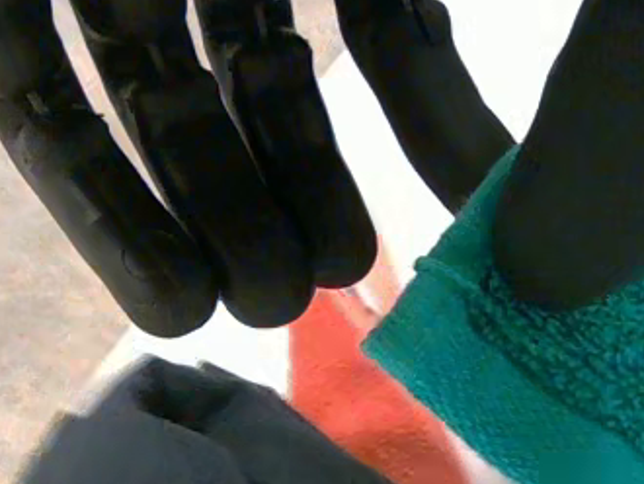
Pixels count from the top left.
The spot at x=371, y=397 — depth in meters? Answer in JSON. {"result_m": 0.305}
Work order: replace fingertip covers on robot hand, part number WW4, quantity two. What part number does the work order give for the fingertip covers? The work order gives the part number as WW4.
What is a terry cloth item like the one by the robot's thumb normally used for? It is normally used for drying or wiping things.
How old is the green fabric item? The photo doesn't show how old the green fabric item is, so I can't tell.
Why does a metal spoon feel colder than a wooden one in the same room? Metal conducts heat away from your hand faster than wood does, so it feels colder.
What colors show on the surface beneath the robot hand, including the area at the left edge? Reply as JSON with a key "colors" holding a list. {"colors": ["white", "orange-red", "beige"]}
